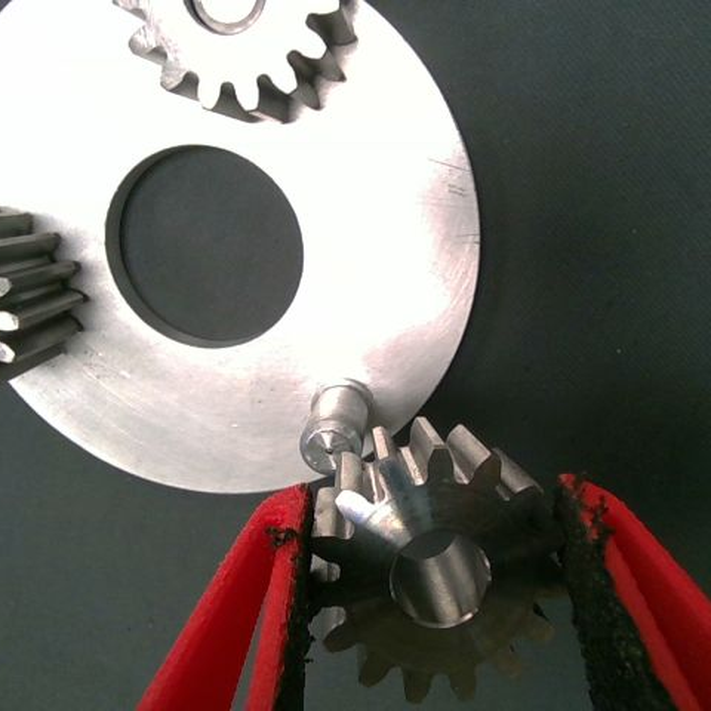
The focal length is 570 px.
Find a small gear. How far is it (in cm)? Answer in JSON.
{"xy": [436, 536], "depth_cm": 9.1}
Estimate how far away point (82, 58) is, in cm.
13.0
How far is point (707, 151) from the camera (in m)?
0.141
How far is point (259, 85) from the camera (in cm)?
10.9
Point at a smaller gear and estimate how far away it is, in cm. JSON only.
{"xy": [249, 65], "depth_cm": 10.7}
